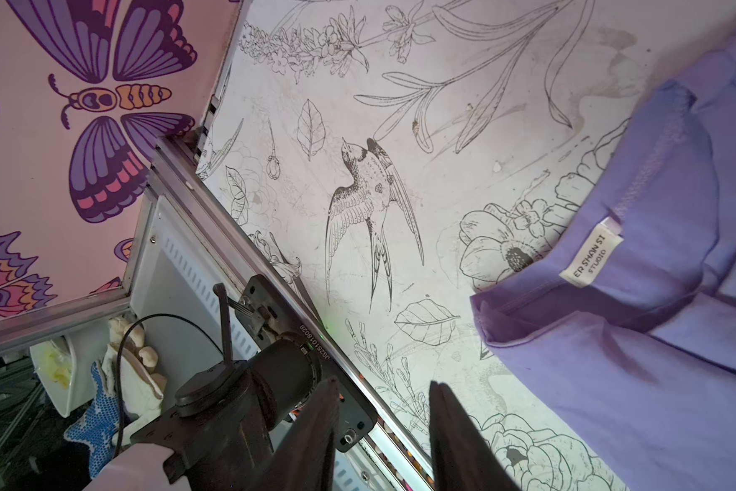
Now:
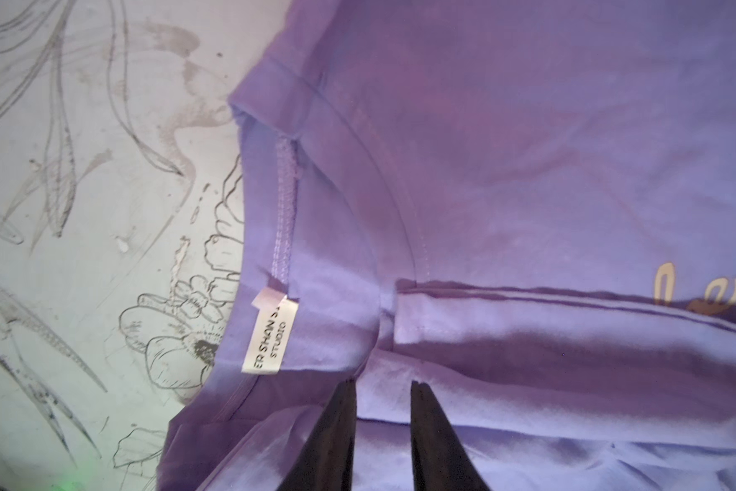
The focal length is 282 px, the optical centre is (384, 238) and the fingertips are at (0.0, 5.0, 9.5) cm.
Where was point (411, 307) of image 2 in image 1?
out of view
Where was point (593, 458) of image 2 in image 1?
out of view
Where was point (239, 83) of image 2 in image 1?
[679, 67]
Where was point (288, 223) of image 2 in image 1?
[649, 175]
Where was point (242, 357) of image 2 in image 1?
[567, 264]
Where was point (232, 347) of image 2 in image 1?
[561, 255]
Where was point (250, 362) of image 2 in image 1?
[571, 269]
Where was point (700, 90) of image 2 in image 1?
out of view
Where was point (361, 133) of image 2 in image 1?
out of view
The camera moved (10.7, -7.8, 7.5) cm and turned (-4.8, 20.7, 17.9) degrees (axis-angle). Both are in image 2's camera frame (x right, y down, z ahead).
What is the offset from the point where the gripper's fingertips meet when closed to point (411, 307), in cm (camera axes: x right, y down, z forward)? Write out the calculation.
Match in image 1: out of view, so can't triangulate
Estimated depth: about 12.7 cm
Right of the camera: about 1.2 cm
Down from the camera: about 2.9 cm
From the fingertips = (right, down, depth) - fingertips = (1.2, 2.9, 12.7) - (0.0, 5.0, 9.5) = (1.2, -2.1, 3.2) cm
Between the fingers? no
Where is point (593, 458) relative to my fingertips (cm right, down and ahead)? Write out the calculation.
Match in image 1: out of view, so can't triangulate
Estimated depth: about 13.5 cm
Right of the camera: about 10.0 cm
Down from the camera: about 9.9 cm
From the fingertips = (right, down, depth) - fingertips = (10.0, 9.9, 13.5) - (0.0, 5.0, 9.5) = (10.0, 4.9, 4.0) cm
Between the fingers? no
